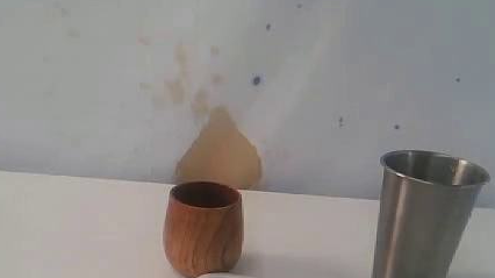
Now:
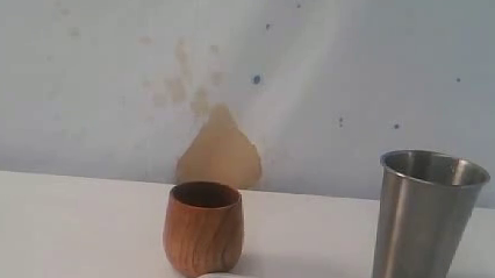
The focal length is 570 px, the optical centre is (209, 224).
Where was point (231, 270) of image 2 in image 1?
[231, 270]
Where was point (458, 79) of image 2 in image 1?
[458, 80]
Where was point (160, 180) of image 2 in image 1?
[161, 181]
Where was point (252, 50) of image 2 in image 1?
[252, 51]
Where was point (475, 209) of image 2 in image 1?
[475, 210]
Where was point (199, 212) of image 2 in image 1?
[199, 212]
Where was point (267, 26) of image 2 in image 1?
[267, 26]
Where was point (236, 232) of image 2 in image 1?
[236, 232]
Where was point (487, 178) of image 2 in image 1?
[487, 178]
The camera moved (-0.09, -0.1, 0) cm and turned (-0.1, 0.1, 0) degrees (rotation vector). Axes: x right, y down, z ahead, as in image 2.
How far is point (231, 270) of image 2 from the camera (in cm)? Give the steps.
Match in image 1: (231, 270)
Lens distortion: small
With the camera's turn undone = (231, 270) rotated by (0.1, -0.1, 0) degrees = (230, 269)
Shift in x = 230 - 231 = -1 px, too small to triangulate
Estimated depth ~ 56.6 cm
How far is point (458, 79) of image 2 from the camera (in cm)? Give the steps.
Match in image 1: (458, 80)
Lens distortion: small
With the camera's turn undone = (458, 80) rotated by (0.1, -0.1, 0) degrees = (457, 79)
Shift in x = 457 - 458 = -1 px, too small to triangulate
Estimated depth ~ 71.7 cm
